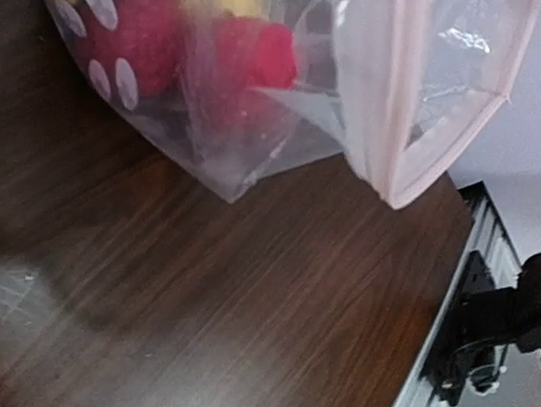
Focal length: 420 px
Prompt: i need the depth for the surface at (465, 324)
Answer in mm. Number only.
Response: 413

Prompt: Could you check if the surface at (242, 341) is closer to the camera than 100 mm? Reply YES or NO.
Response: NO.

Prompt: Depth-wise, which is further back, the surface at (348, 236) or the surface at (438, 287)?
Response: surface at (438, 287)

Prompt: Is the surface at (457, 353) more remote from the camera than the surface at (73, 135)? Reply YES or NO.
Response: YES.

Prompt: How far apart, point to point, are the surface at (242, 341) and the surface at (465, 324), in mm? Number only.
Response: 273

